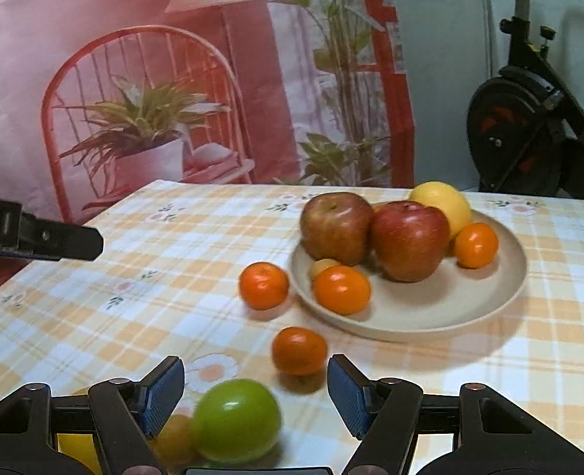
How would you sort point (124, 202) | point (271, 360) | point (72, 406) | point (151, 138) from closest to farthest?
point (72, 406), point (271, 360), point (124, 202), point (151, 138)

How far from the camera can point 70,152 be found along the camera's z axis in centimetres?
63.5

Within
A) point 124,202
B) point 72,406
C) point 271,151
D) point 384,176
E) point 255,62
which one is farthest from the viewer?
point 384,176

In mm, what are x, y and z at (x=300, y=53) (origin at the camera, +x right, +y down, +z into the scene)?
(27, -422, 811)

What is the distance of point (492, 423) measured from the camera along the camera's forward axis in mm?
73

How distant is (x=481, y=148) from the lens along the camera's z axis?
4.363 ft

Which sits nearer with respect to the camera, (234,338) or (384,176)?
(234,338)

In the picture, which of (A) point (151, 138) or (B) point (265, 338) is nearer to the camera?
(B) point (265, 338)

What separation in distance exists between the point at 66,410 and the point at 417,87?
1.503m

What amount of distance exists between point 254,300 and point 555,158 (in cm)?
118.0

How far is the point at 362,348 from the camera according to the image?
9.84 inches

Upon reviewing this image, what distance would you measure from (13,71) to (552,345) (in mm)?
838

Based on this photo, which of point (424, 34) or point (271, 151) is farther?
point (424, 34)

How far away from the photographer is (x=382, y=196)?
0.474 meters

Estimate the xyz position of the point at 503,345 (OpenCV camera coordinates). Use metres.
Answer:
(0.145, 0.068, 0.223)

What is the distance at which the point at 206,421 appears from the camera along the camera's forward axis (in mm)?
169

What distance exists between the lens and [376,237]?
0.935ft

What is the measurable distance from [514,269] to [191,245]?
0.333 metres

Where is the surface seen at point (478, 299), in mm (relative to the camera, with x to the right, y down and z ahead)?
(142, 44, 264)

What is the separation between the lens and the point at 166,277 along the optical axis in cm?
37.6

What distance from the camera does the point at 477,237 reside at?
0.288 m

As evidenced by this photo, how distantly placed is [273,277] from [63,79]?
1.948 ft

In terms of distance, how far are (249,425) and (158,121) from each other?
0.674 meters
